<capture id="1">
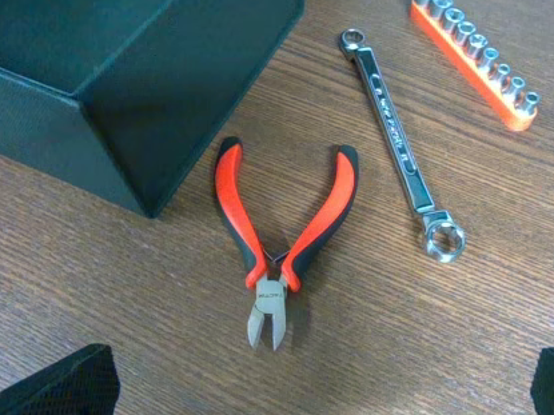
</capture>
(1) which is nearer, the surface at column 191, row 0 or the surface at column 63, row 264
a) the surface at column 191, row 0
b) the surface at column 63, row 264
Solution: a
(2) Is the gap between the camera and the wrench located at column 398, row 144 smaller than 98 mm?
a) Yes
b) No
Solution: b
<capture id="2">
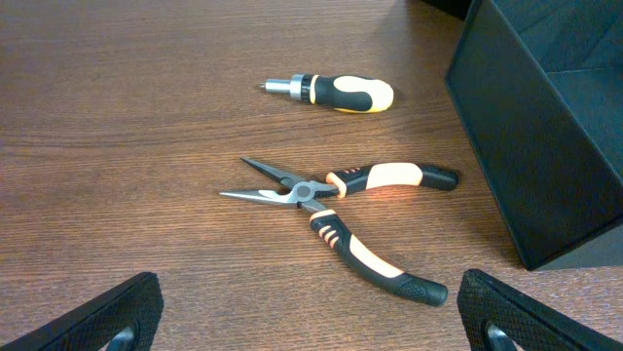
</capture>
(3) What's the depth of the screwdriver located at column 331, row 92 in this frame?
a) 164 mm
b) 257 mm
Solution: b
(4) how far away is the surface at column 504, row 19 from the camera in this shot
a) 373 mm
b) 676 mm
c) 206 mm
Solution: c
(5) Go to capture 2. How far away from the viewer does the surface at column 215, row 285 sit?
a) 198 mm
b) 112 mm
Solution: a
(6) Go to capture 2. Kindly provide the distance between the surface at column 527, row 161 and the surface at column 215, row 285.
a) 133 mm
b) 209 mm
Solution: b
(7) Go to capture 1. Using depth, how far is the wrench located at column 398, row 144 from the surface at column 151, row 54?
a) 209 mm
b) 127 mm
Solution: b
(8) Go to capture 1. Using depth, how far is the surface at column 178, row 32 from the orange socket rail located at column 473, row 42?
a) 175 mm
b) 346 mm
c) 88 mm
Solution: a
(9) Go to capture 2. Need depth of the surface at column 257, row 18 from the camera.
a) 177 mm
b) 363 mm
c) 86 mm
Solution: b
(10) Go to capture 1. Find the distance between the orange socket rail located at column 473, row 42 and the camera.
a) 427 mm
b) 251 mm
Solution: b
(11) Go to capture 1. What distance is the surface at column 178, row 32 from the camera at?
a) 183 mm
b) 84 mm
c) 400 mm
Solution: a
